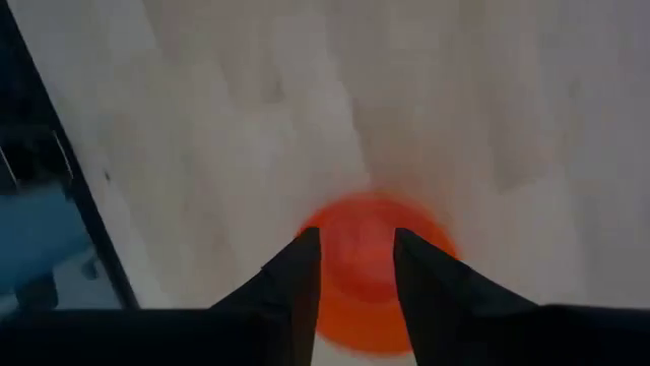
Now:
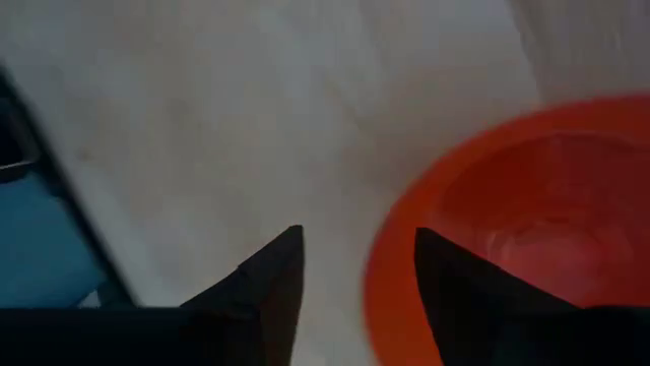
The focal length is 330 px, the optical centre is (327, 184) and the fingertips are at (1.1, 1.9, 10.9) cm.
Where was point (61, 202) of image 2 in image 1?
[81, 207]
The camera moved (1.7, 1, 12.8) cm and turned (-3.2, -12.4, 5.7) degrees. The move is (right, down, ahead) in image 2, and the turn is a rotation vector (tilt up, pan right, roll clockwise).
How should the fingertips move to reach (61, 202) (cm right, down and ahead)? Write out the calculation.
Same point in image 1: (81, 207)
Lens distortion: small
With the camera's turn undone = (81, 207) rotated by (3.2, 12.4, -5.7) degrees = (181, 205)
Shift in x = 181 − 61 = 120 px
Pixels from centre = 181 − 327 = -146 px
Depth = (focal length × move right − pixels from centre × move ahead) ÷ shift = (330 × 1.7 − (-146) × 12.8) ÷ 120 = (561 − (-1868.8)) ÷ 120 = 2429.8 ÷ 120 = 20.2 cm
Right of the camera ≈ -16.5 cm
Down from the camera ≈ 1.1 cm
From the fingertips = (right, down, depth) − fingertips = (-16.5, 1.1, 20.2) − (1.1, 1.9, 10.9) = (-17.6, -0.8, 9.3) cm
Between the fingers? no
